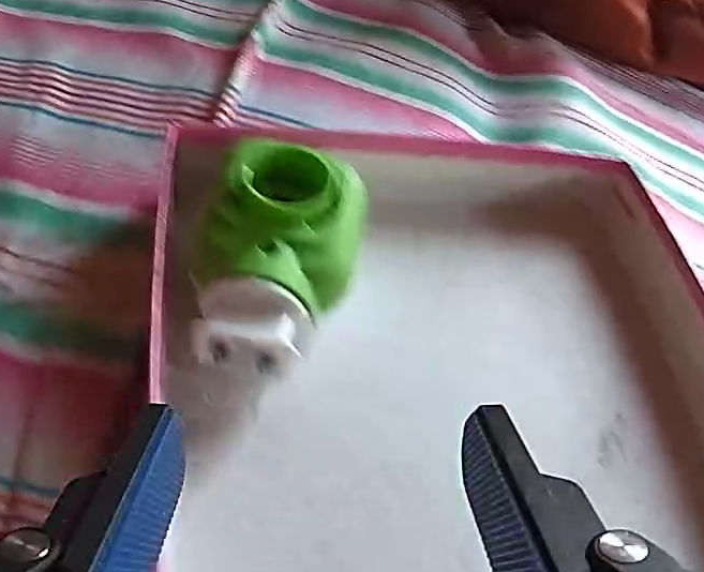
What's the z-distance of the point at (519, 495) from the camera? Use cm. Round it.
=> It's 9 centimeters away.
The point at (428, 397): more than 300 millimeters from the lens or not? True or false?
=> False
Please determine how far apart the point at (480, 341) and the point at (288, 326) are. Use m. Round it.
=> About 0.07 meters.
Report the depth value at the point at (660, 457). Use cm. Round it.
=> I'd say 20 centimeters.
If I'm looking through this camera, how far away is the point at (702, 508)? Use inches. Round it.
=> It's about 8 inches away.
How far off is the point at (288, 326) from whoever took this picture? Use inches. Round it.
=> Close to 7 inches.
